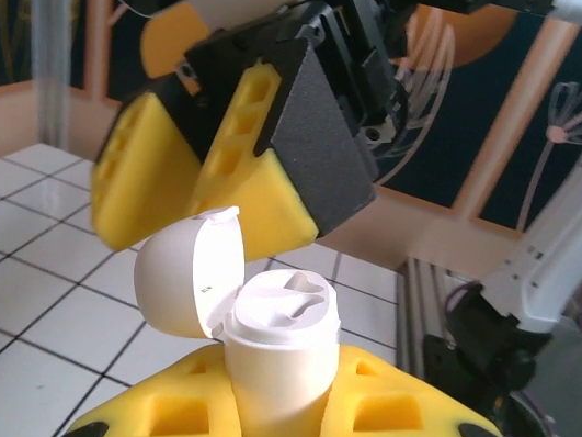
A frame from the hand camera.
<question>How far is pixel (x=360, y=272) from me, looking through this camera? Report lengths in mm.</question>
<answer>~710 mm.</answer>
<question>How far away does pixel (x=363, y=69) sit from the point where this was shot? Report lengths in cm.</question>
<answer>~15 cm.</answer>
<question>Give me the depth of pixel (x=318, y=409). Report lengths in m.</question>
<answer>~0.07 m.</answer>
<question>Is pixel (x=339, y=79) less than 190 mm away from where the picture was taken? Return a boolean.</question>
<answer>True</answer>
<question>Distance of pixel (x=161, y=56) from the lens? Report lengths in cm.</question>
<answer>~74 cm.</answer>
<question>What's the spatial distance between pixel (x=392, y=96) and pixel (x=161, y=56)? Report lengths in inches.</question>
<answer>~26 in.</answer>
